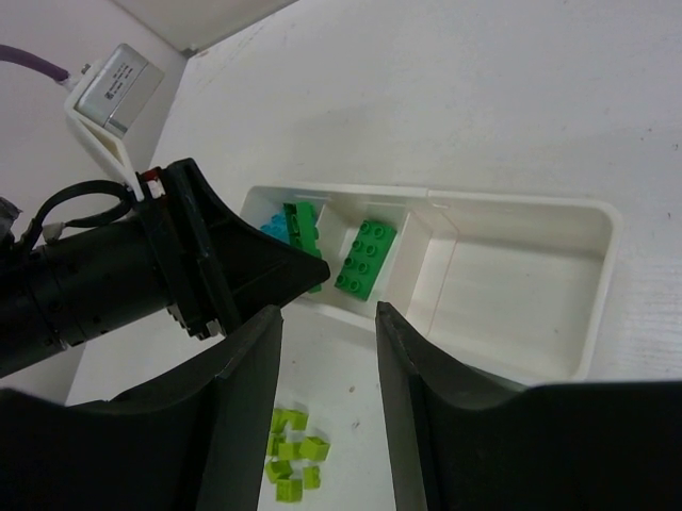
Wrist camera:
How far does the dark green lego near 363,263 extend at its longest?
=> 6.3 cm.
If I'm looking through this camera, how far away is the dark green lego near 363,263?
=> 34.2 cm.
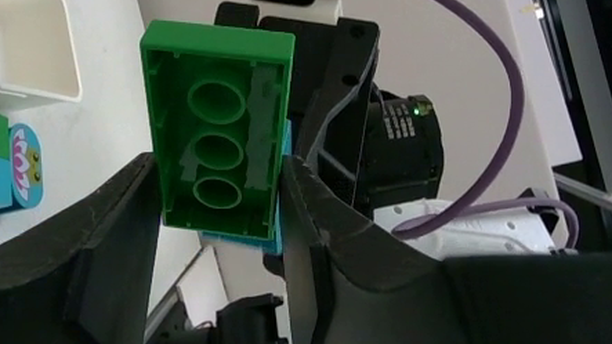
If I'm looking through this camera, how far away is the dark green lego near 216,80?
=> 11.8 cm.
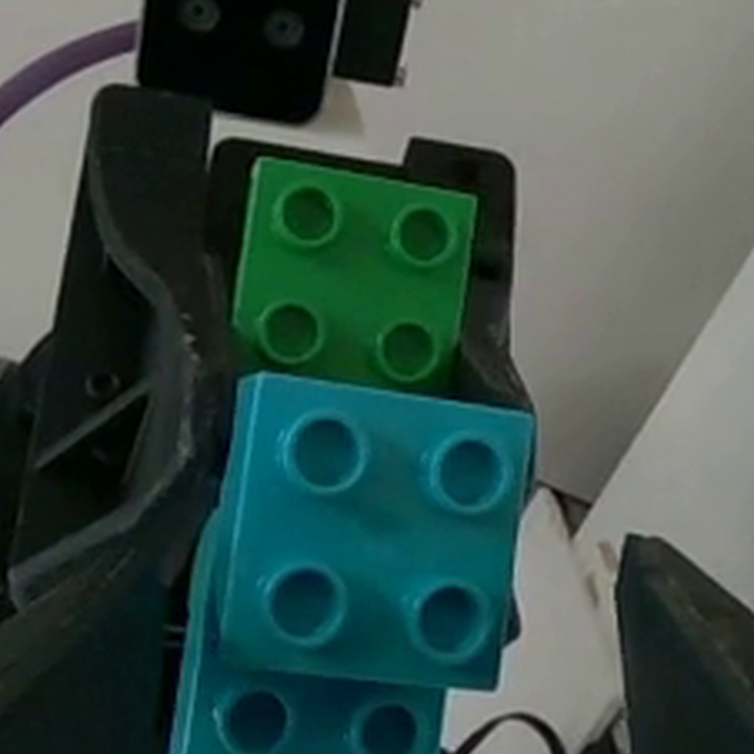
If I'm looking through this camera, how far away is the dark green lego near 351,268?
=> 18.2 cm.
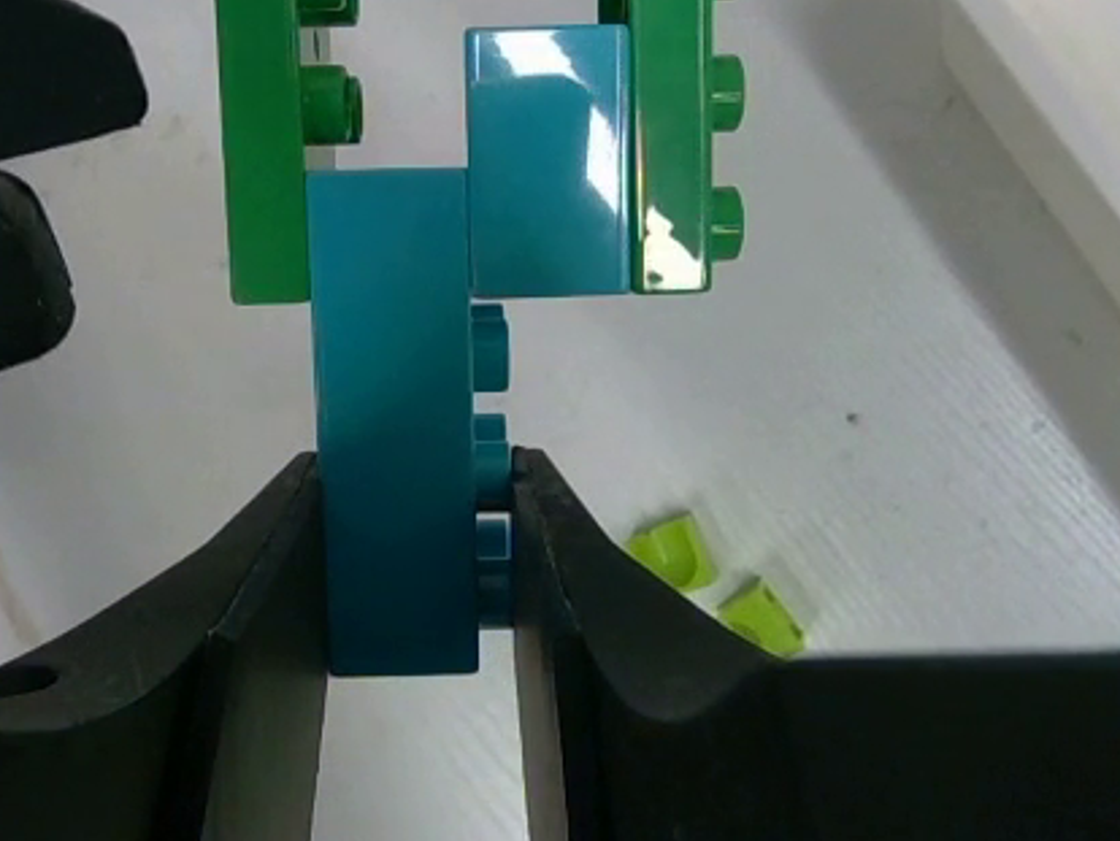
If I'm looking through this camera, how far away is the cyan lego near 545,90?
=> 12.2 cm.
